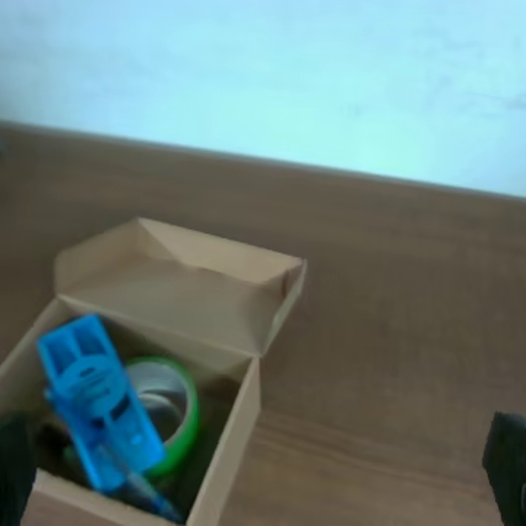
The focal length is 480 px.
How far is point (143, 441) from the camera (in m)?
0.350
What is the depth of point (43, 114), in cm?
77.9
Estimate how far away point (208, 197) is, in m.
0.668
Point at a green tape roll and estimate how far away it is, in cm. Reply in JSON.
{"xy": [161, 380], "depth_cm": 41.2}
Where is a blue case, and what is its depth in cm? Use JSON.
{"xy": [86, 374], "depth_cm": 36.9}
